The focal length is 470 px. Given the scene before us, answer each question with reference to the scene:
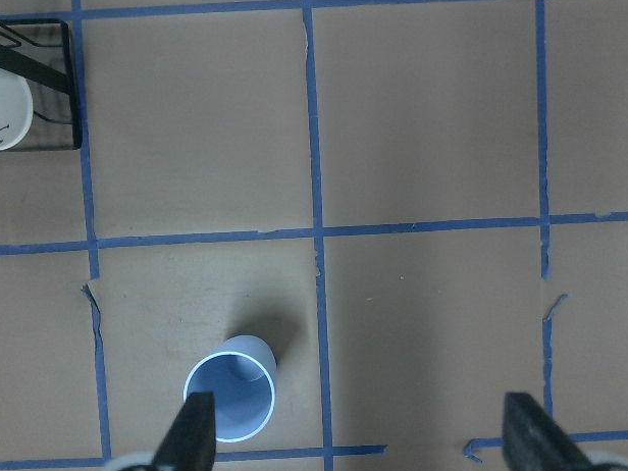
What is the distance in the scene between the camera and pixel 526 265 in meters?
0.499

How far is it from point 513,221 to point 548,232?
4.0 centimetres

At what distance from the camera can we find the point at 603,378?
1.658ft

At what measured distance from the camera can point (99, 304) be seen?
0.507 meters

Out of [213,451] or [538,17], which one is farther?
[538,17]

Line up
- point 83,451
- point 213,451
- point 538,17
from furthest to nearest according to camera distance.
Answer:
point 83,451 > point 538,17 > point 213,451

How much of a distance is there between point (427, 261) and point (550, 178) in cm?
15.5

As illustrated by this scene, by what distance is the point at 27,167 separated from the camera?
499mm

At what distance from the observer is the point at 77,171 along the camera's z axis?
499 mm

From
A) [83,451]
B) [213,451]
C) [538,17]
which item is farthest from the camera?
[83,451]

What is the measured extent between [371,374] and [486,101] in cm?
31.4

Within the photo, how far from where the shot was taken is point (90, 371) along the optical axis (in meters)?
0.512

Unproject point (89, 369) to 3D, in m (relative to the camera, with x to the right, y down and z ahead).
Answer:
(-0.242, 0.144, 0.512)

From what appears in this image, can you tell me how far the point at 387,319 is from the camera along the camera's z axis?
1.656ft

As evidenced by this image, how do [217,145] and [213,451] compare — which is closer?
[213,451]

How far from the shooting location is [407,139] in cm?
49.3

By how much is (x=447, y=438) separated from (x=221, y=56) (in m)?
0.473

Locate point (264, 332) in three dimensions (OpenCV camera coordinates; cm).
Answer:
(-5.3, 10.5, 50.8)

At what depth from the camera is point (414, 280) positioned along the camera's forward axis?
50.2 cm

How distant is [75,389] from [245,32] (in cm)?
42.2

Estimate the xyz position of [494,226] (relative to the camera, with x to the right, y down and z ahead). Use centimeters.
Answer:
(19.2, -0.9, 49.7)

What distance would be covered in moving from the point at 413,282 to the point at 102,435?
14.79 inches

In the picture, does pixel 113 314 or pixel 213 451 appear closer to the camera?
pixel 213 451
